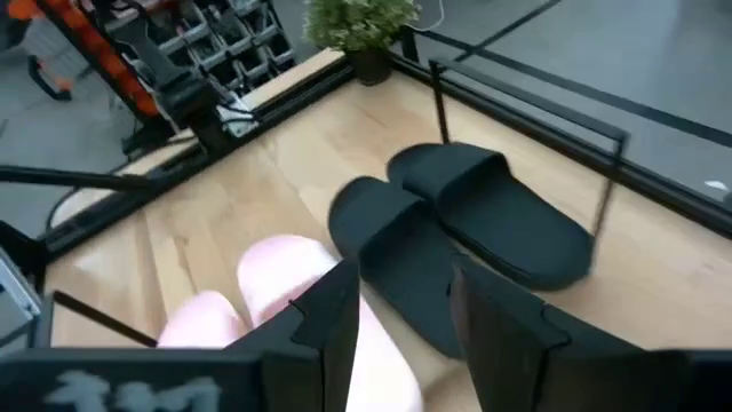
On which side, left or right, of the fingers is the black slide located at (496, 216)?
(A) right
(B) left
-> (A)
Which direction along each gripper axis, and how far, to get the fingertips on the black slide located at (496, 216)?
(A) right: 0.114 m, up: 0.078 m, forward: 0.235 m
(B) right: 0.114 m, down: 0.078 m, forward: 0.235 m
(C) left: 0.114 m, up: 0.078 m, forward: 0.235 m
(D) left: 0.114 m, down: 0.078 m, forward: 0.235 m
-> (B)
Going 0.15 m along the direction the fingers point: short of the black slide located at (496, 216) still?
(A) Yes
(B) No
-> (A)
